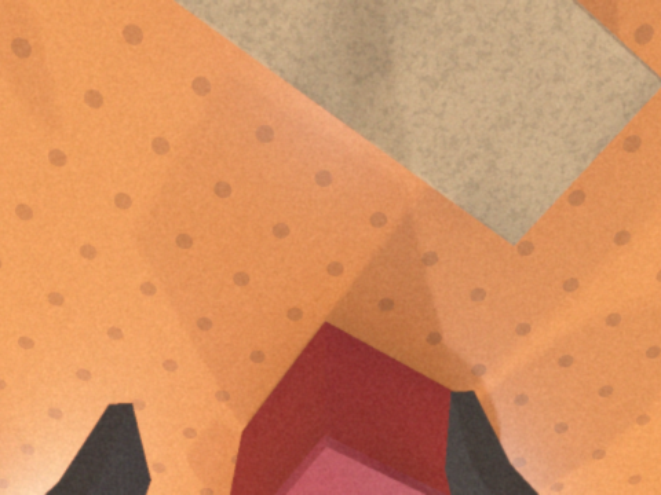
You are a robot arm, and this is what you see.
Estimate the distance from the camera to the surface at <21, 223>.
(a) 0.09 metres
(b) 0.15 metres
b
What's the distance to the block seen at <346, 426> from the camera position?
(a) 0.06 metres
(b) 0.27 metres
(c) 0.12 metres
c
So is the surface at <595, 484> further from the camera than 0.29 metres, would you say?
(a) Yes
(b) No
b
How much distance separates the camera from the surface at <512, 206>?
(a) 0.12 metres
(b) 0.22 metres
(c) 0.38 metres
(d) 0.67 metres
a
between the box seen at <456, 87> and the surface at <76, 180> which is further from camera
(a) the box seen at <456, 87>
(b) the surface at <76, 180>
b
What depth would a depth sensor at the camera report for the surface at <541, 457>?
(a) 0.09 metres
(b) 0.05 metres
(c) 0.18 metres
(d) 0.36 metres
c
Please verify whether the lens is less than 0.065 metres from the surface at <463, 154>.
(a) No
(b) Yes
a
